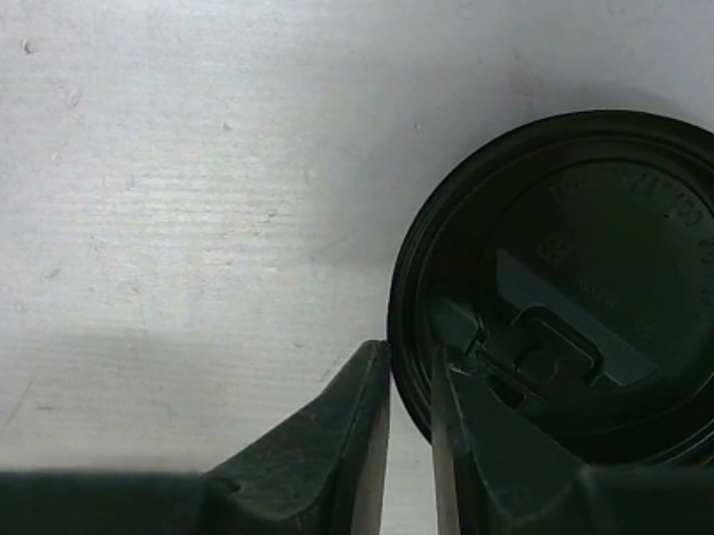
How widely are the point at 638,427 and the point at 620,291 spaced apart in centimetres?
3.5

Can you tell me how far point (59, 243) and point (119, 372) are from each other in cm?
3.9

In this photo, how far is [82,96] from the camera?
0.159 m

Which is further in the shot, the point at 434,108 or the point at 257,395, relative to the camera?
the point at 257,395

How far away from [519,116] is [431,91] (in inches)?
0.84

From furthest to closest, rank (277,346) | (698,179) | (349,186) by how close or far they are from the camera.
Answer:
(277,346)
(349,186)
(698,179)

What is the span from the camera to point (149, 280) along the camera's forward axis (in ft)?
0.589

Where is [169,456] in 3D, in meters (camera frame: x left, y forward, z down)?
(0.053, 0.205, 0.054)

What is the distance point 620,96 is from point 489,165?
0.121ft

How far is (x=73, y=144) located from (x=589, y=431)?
0.138m

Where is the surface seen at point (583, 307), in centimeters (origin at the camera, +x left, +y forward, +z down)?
(-5.3, 15.8, 0.9)

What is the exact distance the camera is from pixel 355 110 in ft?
0.520

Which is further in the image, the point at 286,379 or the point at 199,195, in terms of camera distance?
the point at 286,379

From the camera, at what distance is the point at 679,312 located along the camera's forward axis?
0.514 ft

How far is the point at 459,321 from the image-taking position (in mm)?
160

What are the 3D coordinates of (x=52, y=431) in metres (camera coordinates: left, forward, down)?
(0.085, 0.202, 0.046)

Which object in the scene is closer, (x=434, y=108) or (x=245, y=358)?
(x=434, y=108)

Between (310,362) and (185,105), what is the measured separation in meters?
0.073

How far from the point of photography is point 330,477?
3.05 inches

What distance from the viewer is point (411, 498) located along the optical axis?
0.210 metres

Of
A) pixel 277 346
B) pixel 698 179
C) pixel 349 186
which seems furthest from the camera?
pixel 277 346

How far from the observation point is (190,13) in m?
0.151

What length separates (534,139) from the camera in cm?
14.5
